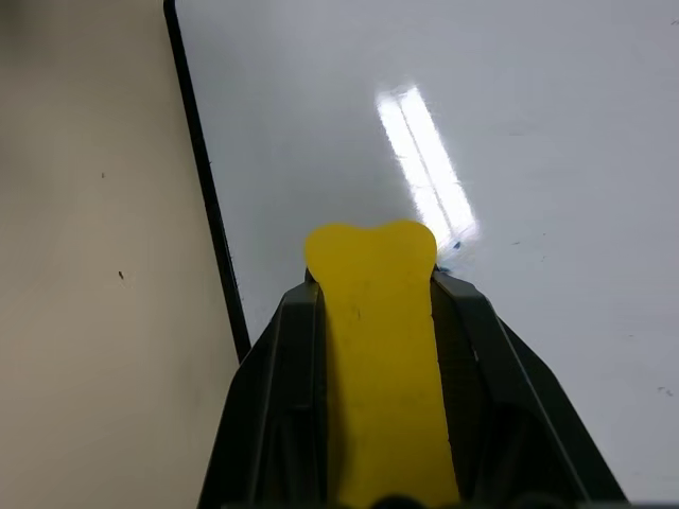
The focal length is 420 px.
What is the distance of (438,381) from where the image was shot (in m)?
0.081

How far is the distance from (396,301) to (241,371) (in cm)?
3.4

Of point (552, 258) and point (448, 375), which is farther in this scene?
point (552, 258)

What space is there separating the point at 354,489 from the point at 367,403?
0.015 m

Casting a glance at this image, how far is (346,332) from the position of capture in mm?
87

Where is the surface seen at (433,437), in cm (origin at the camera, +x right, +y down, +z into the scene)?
(1.9, 3.4, 7.8)

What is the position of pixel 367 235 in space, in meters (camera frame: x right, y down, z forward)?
(0.008, -0.004, 0.097)

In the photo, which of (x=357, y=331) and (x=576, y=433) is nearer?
(x=576, y=433)

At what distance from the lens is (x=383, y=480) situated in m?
0.074

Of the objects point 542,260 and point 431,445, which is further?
point 542,260

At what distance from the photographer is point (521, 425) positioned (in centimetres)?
6.1

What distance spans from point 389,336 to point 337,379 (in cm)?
1.3

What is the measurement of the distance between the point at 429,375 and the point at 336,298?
0.080 ft

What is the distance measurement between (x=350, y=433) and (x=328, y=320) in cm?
2.3

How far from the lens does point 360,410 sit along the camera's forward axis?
0.264 feet

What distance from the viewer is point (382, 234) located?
97 mm

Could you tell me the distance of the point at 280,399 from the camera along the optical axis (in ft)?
0.207

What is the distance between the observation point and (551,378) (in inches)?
2.66

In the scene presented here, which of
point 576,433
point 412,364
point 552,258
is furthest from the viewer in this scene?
point 552,258

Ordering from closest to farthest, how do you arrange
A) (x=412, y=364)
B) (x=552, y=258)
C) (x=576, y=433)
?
(x=576, y=433) < (x=412, y=364) < (x=552, y=258)

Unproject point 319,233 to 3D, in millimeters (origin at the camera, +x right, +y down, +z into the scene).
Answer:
(-3, -5, 99)

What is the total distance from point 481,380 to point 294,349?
0.031 meters

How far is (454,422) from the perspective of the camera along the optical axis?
2.94 inches
